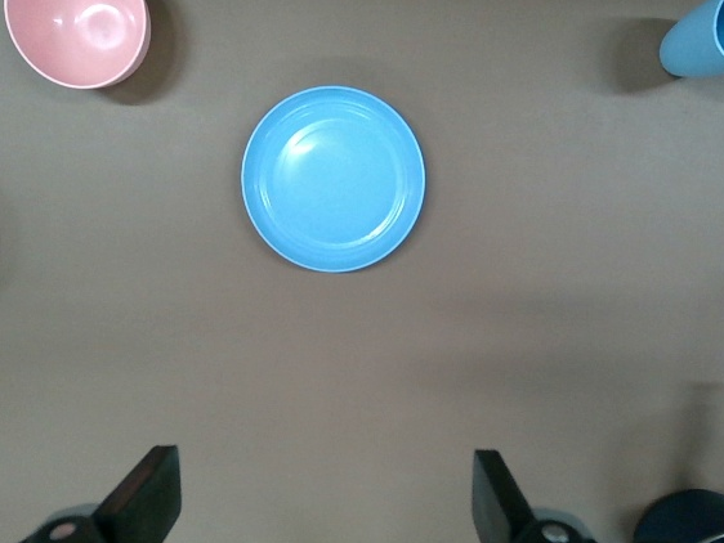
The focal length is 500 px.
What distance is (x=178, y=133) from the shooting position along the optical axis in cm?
55.8

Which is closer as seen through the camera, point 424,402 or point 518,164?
point 518,164

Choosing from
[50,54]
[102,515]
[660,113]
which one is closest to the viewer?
[102,515]

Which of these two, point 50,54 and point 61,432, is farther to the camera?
point 61,432

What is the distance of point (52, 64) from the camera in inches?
20.03

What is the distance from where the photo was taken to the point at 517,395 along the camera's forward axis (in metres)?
0.616

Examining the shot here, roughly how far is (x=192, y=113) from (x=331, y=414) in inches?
15.39

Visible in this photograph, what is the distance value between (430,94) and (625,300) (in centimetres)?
33.5

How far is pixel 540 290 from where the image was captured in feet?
1.939

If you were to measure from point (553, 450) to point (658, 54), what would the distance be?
0.482 m

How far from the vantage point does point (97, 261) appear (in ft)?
1.919

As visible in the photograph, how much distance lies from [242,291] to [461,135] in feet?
1.016

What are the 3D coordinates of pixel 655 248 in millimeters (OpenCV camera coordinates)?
(345, -26, 582)

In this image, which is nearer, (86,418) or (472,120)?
(472,120)

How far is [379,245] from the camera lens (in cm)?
56.8

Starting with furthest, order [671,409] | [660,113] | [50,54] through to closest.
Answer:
[671,409], [660,113], [50,54]

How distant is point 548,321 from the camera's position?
1.962 feet

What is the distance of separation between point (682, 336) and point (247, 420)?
1.790ft

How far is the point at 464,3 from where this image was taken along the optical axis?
534 millimetres

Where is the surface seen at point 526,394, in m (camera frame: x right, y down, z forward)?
(0.204, 0.153, 0.615)

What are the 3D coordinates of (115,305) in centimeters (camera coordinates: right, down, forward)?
(-29.5, 4.1, 59.5)

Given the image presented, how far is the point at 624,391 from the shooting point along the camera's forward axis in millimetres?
615

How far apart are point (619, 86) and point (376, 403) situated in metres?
0.460
